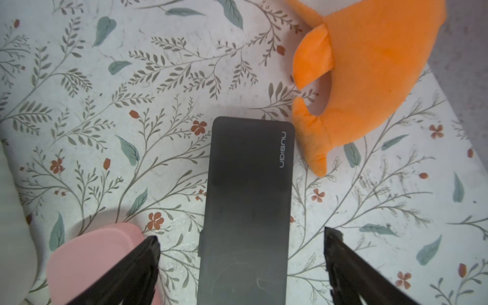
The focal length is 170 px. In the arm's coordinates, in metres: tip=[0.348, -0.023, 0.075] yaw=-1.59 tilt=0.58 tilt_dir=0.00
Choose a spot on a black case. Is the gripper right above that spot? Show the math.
Black case: at (243, 251)
Spot straight below the gripper: (243, 223)
Gap right in the image ≈ -0.001 m
Gap up in the image ≈ -0.021 m
Image right, in the arm's axes = (cos(yaw), sin(yaw)) = (cos(-1.59), sin(-1.59)) = (-0.019, -1.000)
Image up, in the arm's axes = (-sin(yaw), cos(yaw)) = (1.000, -0.019)
Move = gap right × image right + gap up × image up = -0.001 × (-0.019, -1.000) + (-0.021) × (1.000, -0.019) = (-0.021, 0.001) m
Goal = tip + move = (0.348, -0.023) + (-0.021, 0.001) = (0.327, -0.022) m
Length of the move = √((-0.021)² + 0.001²) = 0.021 m
Lined up (within 0.02 m)? 0.021 ≥ 0.02, so no
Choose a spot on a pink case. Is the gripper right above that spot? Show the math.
Pink case: at (78, 263)
Spot straight below the gripper: (243, 223)
Gap right in the image ≈ -0.146 m
Gap up in the image ≈ -0.039 m
Image right, in the arm's axes = (cos(yaw), sin(yaw)) = (cos(-1.59), sin(-1.59)) = (-0.019, -1.000)
Image up, in the arm's axes = (-sin(yaw), cos(yaw)) = (1.000, -0.019)
Move = gap right × image right + gap up × image up = -0.146 × (-0.019, -1.000) + (-0.039) × (1.000, -0.019) = (-0.036, 0.147) m
Goal = tip + move = (0.348, -0.023) + (-0.036, 0.147) = (0.312, 0.124) m
Length of the move = √((-0.036)² + 0.147²) = 0.151 m
Lined up (within 0.02 m)? 0.151 ≥ 0.02, so no
